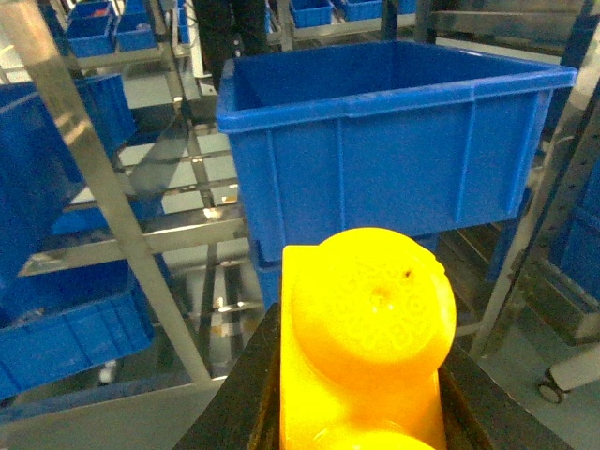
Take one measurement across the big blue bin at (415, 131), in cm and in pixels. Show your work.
True size ≈ 32.1 cm
Edge pixels: (235, 163), (546, 109)
Apparent size = √((546 - 235)² + (163 - 109)²) = 316 px
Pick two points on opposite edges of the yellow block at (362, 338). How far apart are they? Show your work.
True size ≈ 3.2 cm
Edge pixels: (280, 338), (452, 339)
Apparent size = √((452 - 280)² + (339 - 338)²) = 172 px
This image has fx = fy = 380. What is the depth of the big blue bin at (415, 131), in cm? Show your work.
Depth = focal length · true size / apparent size = 380 · 32.1 / 316 = 38.6 cm
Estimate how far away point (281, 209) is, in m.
0.393
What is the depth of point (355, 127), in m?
0.354
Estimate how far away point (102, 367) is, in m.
0.847
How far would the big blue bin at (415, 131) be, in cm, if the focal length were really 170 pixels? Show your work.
Depth = focal length · true size / apparent size = 170 · 32.1 / 316 = 17.3 cm
